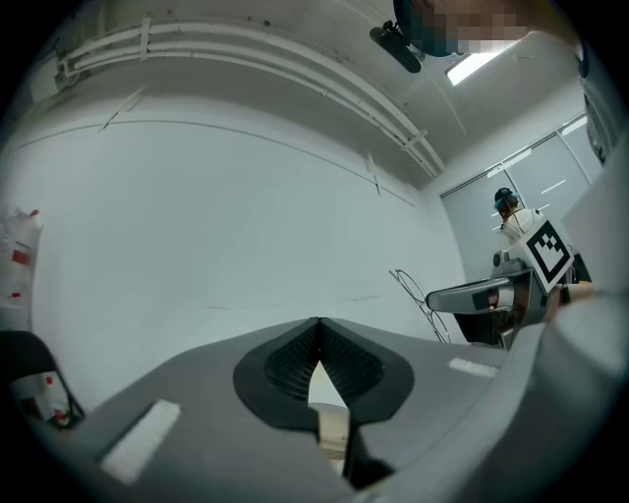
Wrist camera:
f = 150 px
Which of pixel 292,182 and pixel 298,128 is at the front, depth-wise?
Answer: pixel 292,182
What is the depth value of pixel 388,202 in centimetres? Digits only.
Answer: 136.8
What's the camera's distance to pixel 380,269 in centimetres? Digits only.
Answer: 100.6
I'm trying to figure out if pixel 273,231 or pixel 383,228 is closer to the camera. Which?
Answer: pixel 273,231
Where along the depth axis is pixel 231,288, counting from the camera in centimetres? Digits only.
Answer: 54.4
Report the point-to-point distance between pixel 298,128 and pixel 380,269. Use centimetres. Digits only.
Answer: 140.0
